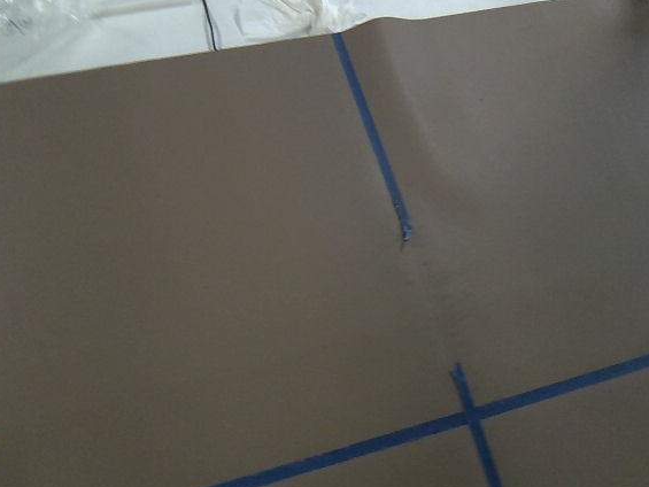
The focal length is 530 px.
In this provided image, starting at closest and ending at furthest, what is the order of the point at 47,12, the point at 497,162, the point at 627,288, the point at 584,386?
1. the point at 584,386
2. the point at 627,288
3. the point at 497,162
4. the point at 47,12

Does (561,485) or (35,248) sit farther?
(35,248)

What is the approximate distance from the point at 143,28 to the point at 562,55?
1.620 feet

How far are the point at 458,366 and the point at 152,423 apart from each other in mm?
237

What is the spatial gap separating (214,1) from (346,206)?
39.1 cm

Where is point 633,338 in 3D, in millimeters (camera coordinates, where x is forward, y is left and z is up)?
(443, -261, -80)

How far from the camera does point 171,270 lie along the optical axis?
17.25 inches

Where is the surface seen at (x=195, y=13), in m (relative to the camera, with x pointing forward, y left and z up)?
(0.689, 0.163, 0.292)

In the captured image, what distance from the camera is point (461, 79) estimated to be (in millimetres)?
547

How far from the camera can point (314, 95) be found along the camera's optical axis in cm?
52.4

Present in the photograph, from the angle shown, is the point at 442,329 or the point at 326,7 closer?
the point at 442,329

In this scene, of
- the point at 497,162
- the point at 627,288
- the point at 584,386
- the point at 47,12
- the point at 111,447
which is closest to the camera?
the point at 111,447

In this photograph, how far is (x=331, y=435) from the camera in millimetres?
393

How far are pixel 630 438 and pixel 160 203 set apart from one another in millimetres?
427

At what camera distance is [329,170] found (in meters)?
0.49

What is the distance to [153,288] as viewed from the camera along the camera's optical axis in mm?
430

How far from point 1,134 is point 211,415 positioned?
12.28 inches

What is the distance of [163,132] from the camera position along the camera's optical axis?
0.49 m

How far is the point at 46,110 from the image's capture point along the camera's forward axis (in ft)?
1.62

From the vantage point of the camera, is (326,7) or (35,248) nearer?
(35,248)

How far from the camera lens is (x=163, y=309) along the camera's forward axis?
0.42 m

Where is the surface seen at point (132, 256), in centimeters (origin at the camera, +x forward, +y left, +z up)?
(44.1, 15.7, -1.1)

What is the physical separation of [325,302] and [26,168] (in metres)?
0.28
